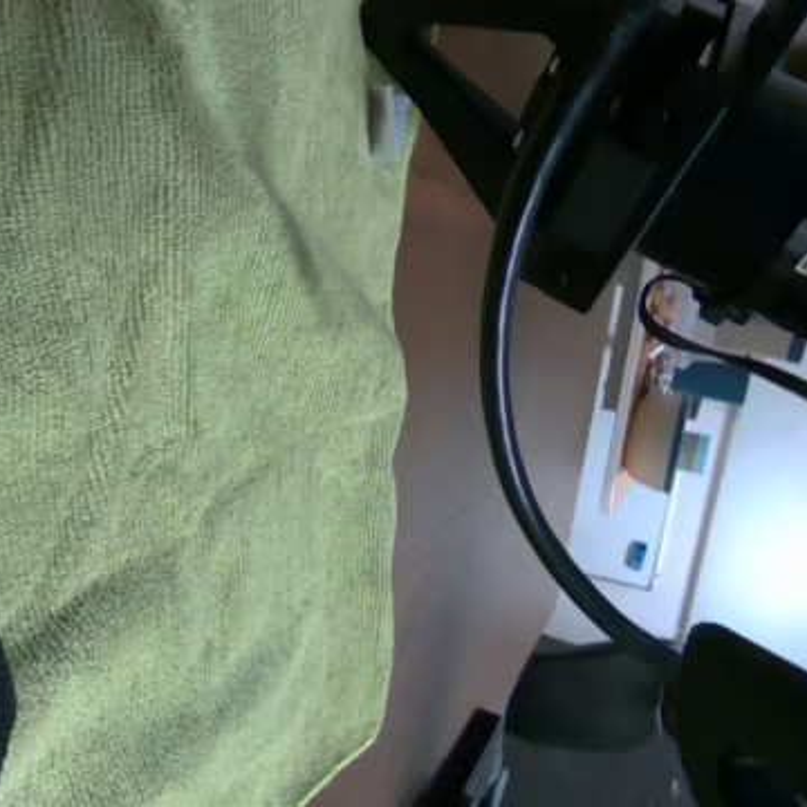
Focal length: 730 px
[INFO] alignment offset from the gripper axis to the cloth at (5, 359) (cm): left by 6.0 / up by 2.0
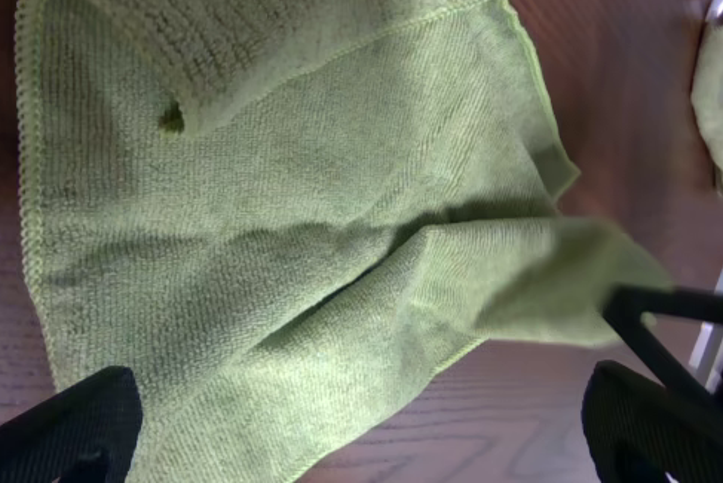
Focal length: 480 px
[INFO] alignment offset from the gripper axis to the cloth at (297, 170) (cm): left by 2.0 / up by 1.0
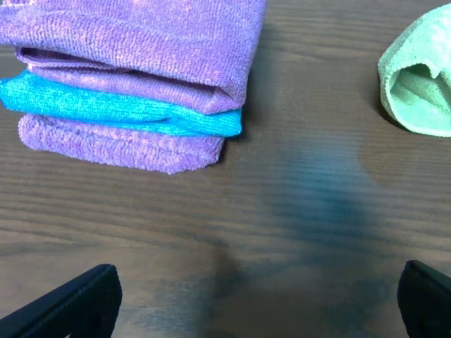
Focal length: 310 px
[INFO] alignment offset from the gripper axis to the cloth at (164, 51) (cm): left by 4.7 / up by 5.8
